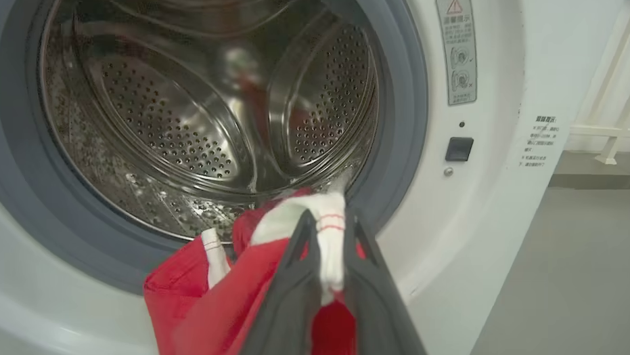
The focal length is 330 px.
Input: How far do you reckon the surface at (138, 142) is from the surface at (606, 84) in centimetres? A rough figure will do. Digits only.
Output: 157
Input: Which is closer: the surface at (425, 288), the surface at (140, 81)?
Output: surface at (425, 288)
Input: Answer this for the image: the surface at (230, 29) closer to the camera than the surface at (406, 36)? True or false?
Output: false
Input: Is the separation between the surface at (138, 142) and the camera under 30 cm? True or false?
Output: false
Input: Estimate depth: the surface at (495, 57). Give it in centimetres. A rough figure will do. Digits only.
Output: 23
Input: distance the surface at (140, 81) and the surface at (495, 57)
Give it in centimetres. A rough figure will do. Digits only.
Output: 48
Input: From the viewpoint of this shot, is the surface at (606, 84) under 200 cm away? True or false?
Output: true
